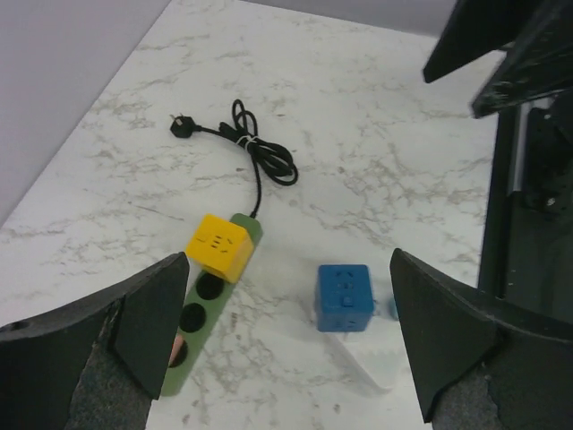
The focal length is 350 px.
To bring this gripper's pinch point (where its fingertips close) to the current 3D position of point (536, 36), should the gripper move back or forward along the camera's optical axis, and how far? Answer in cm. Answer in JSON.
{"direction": "forward", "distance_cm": 5.1}

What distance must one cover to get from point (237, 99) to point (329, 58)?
0.699ft

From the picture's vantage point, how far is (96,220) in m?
0.54

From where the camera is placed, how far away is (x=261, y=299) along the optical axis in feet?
1.58

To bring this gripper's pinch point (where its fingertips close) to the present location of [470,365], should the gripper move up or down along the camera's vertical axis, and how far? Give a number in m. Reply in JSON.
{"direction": "down", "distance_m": 0.017}

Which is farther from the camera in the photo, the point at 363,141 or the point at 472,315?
the point at 363,141

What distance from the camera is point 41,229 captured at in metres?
0.54

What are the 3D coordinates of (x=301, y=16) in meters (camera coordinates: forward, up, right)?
(0.730, 0.418, 0.020)

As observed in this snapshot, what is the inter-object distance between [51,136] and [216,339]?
447 millimetres

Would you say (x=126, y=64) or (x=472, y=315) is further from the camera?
(x=126, y=64)

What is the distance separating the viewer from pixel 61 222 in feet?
1.78

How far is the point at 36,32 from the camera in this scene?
1.685 ft

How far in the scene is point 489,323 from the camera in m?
0.08

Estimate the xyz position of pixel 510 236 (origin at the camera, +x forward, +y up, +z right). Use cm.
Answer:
(50.6, -3.0, 31.8)

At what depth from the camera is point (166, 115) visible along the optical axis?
62.7 cm

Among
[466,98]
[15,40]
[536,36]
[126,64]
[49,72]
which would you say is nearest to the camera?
[536,36]

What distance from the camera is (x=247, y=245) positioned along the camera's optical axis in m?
0.45

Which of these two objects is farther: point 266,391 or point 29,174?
point 29,174

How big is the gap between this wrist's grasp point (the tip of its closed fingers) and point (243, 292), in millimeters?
354

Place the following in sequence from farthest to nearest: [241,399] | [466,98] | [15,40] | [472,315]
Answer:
[466,98] > [15,40] > [241,399] > [472,315]

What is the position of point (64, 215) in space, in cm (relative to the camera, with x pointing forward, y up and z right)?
(54.7, 0.1, -35.7)

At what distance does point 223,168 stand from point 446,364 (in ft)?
1.69

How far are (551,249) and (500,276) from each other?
88mm

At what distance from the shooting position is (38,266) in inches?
20.16

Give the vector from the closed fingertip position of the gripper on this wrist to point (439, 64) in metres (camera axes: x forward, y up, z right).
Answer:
(0.156, 0.151, 0.131)

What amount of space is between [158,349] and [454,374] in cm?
9.1

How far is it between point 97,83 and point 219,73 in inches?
8.96
